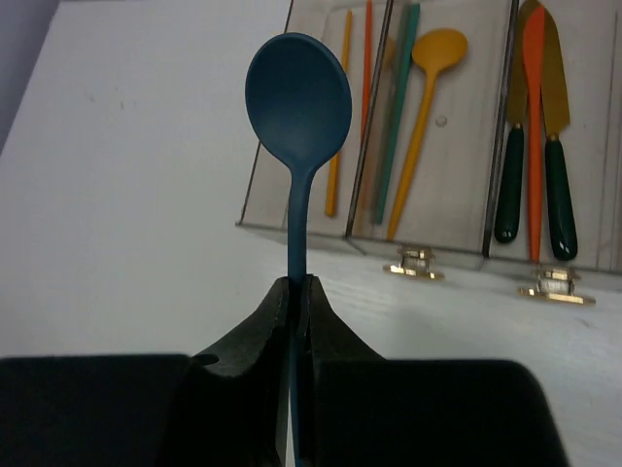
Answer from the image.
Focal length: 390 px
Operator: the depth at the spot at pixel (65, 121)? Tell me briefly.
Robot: 17.6 inches or so.
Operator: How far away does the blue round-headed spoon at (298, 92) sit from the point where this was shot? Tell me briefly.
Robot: Around 5.1 inches.
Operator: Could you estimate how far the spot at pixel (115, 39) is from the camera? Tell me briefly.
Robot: 17.8 inches or so.
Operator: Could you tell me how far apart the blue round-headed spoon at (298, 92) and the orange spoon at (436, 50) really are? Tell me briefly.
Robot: Best guess: 8.5 inches.
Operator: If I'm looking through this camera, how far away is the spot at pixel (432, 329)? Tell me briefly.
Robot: Maybe 10.3 inches.
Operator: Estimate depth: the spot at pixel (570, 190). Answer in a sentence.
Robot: It's 9.9 inches away.
